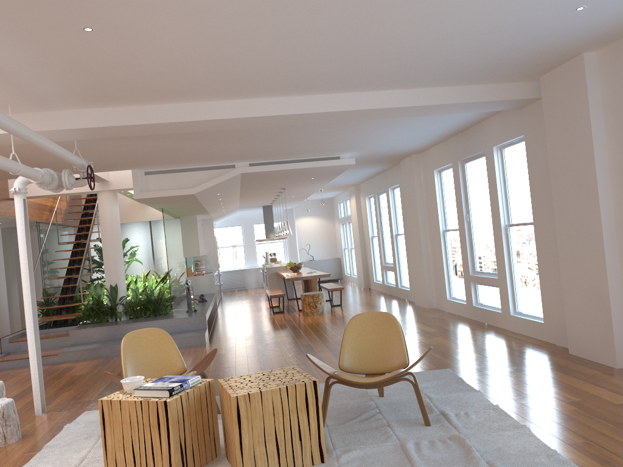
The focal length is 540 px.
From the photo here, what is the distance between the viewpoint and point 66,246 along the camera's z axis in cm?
1196

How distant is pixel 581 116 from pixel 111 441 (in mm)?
4627

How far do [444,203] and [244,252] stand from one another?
10418 millimetres

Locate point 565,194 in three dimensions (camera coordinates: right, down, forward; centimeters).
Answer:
(246, -38, 522)

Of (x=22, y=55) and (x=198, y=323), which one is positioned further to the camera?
(x=198, y=323)

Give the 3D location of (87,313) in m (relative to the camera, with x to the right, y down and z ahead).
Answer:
(-3.76, 1.34, 9.07)

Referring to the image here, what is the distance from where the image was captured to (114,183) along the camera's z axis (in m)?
9.09

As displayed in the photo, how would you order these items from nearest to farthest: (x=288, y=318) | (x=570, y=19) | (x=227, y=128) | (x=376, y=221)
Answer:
(x=570, y=19) < (x=227, y=128) < (x=288, y=318) < (x=376, y=221)

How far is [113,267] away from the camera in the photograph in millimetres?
9072

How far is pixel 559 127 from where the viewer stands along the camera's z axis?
17.1ft

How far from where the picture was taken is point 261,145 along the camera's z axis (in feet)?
23.3

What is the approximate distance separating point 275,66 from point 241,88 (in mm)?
603

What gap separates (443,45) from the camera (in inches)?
165

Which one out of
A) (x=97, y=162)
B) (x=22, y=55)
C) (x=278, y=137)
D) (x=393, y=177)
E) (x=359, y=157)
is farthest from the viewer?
(x=393, y=177)

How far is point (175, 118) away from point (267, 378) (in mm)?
2748

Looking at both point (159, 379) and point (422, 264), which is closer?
point (159, 379)

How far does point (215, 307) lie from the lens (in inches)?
509

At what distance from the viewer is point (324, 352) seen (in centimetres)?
661

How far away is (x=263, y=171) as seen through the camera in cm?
833

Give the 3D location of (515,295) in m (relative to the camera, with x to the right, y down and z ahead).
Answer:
(2.54, 0.78, 6.74)

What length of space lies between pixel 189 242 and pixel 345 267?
5.86 m

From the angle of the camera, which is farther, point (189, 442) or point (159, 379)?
point (159, 379)

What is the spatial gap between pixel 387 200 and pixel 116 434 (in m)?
9.01
